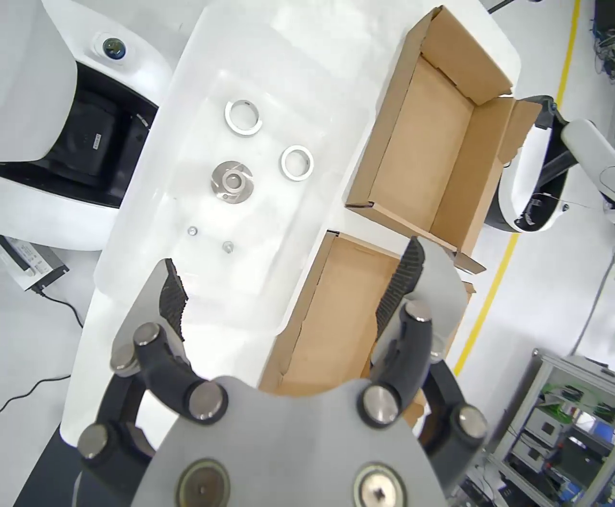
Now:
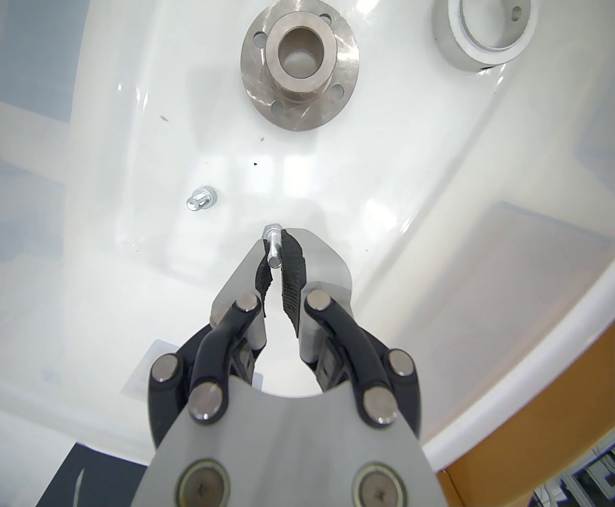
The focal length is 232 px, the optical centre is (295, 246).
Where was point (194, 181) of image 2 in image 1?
[184, 223]
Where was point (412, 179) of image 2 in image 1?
[279, 221]
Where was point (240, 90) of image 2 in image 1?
[208, 188]
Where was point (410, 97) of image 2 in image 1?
[274, 191]
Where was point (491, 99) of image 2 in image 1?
[304, 191]
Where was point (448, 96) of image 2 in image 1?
[288, 191]
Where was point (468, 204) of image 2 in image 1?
[305, 230]
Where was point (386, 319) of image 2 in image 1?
[279, 288]
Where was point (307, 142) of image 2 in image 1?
[235, 207]
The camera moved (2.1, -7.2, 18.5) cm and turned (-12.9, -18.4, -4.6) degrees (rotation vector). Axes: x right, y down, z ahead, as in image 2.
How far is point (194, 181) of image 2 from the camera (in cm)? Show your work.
Match in image 1: (184, 223)
Lens distortion: small
Corrected for the turn = (184, 223) rotated by (12.9, 18.4, 4.6) degrees = (267, 167)
Shift in x = 267 - 194 = 73 px
Pixels from centre = 267 - 295 = -28 px
Depth = (focal length × move right - pixels from centre × move ahead) / shift = (232 × 2.1 - (-28) × 18.5) / 73 = (487.2 - (-518)) / 73 = 1005.2 / 73 = 13.8 cm
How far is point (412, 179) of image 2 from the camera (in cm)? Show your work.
Match in image 1: (279, 221)
Lens distortion: small
Corrected for the turn = (279, 221) rotated by (12.9, 18.4, 4.6) degrees = (361, 166)
Shift in x = 361 - 412 = -51 px
Pixels from centre = 361 - 295 = 66 px
Depth = (focal length × move right - pixels from centre × move ahead) / shift = (232 × 2.1 - 66 × 18.5) / (-51) = (487.2 - 1221) / (-51) = -733.8 / (-51) = 14.4 cm
